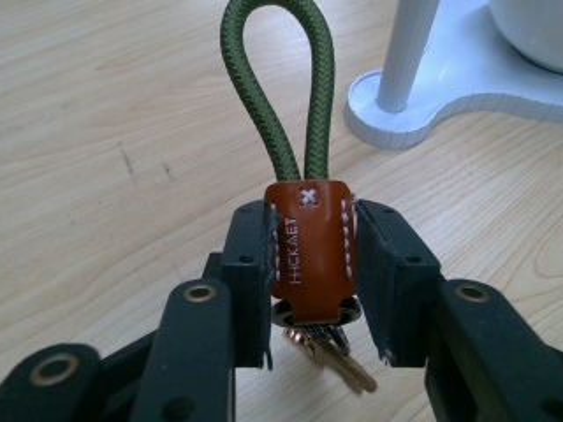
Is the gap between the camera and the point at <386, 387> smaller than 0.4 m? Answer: yes
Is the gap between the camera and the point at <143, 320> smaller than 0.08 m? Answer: no
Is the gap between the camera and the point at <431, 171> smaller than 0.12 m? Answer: no
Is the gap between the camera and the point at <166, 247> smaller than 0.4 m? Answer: yes
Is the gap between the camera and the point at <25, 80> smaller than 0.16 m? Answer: no
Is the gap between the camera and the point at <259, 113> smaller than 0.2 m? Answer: yes
